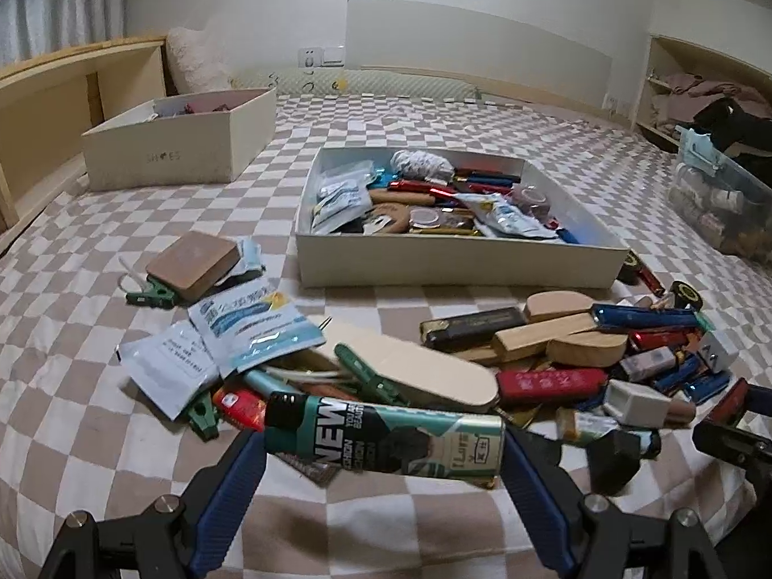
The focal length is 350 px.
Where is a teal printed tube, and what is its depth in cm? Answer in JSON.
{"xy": [354, 436], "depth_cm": 10.8}
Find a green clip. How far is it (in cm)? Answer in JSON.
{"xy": [202, 413], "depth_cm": 17.5}
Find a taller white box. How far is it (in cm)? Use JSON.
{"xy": [211, 143], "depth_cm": 40.8}
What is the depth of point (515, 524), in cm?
13.9
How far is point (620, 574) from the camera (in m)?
0.04
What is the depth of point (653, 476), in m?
0.16
